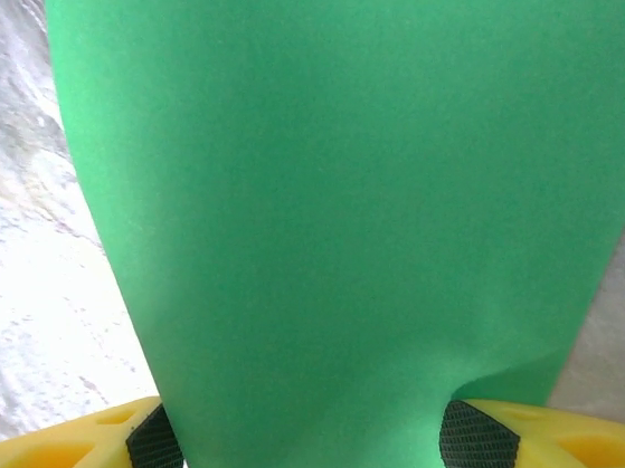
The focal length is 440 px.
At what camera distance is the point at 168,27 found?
67 millimetres

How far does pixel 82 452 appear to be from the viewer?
7.0cm

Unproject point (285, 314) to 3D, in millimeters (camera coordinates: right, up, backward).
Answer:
(-5, -15, -81)

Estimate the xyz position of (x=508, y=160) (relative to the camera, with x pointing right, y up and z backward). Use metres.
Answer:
(0.030, 0.011, -0.066)

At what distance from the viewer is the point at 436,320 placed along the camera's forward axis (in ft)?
0.251

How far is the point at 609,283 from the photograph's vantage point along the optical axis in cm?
6.1

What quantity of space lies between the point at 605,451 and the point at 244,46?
0.085m

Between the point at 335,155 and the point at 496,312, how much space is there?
0.124ft

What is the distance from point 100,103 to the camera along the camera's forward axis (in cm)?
7.2

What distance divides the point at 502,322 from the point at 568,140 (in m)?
0.031

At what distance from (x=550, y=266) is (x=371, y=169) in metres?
0.032

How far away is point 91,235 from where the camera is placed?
0.118m

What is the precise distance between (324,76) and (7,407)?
0.663 feet

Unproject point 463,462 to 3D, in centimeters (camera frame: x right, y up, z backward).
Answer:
(2.8, -4.2, -7.7)

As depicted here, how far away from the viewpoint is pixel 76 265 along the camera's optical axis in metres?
0.126

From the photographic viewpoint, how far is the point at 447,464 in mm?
81

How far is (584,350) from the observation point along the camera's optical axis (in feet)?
0.215

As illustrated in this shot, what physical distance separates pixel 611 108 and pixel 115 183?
0.076 m
